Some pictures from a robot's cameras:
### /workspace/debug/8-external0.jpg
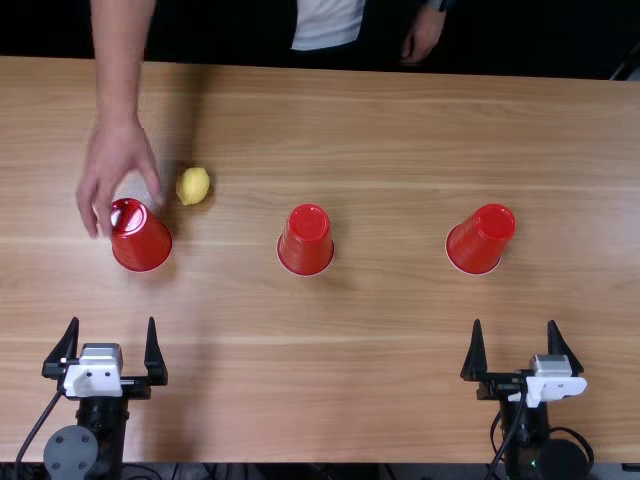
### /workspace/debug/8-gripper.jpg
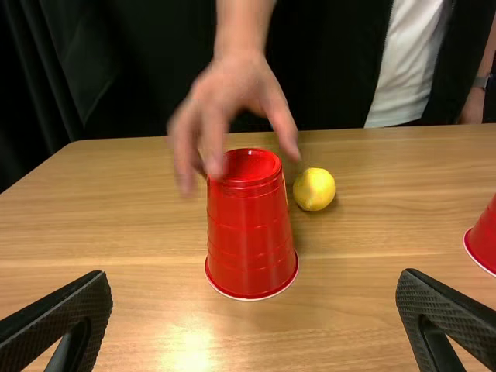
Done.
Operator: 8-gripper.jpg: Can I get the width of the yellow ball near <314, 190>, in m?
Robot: Best guess: 0.052 metres.
